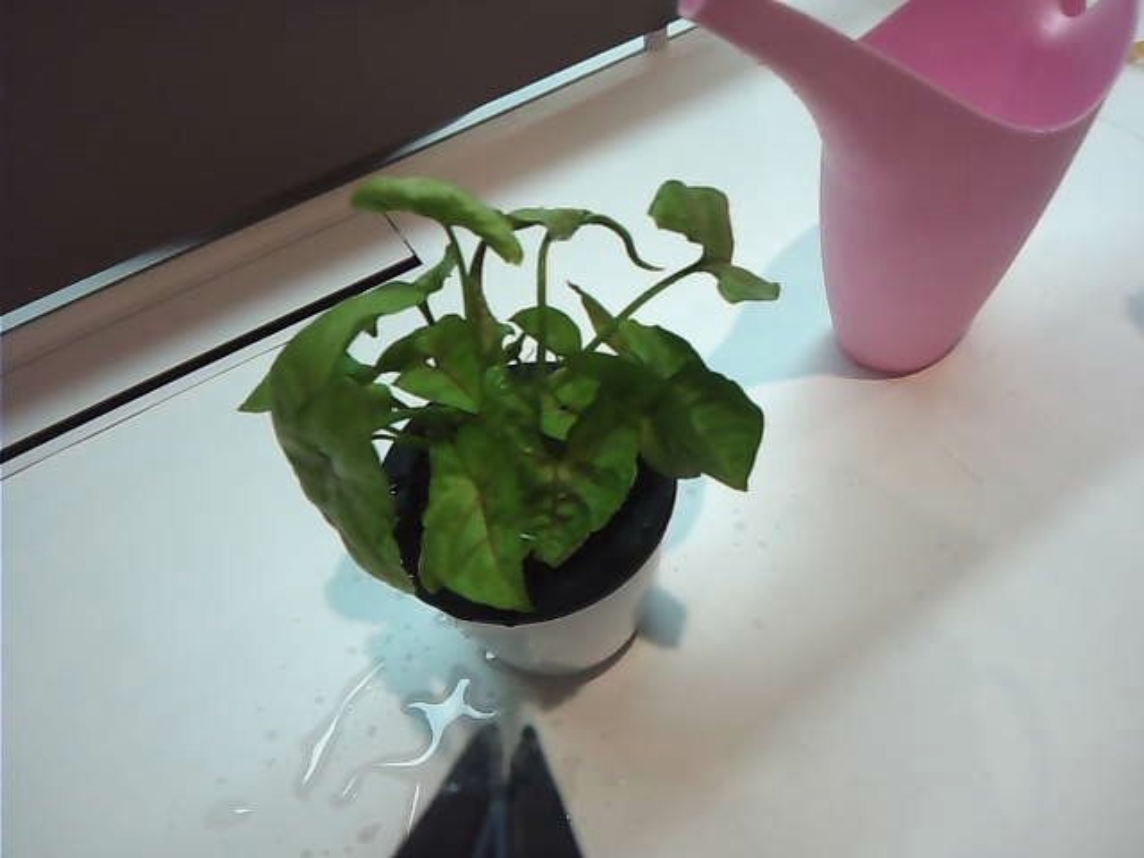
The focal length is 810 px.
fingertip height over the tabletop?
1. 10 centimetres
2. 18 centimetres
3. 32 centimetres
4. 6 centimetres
3

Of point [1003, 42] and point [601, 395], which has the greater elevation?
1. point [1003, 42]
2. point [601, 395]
2

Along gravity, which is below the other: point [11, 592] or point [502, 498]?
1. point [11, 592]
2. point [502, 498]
1

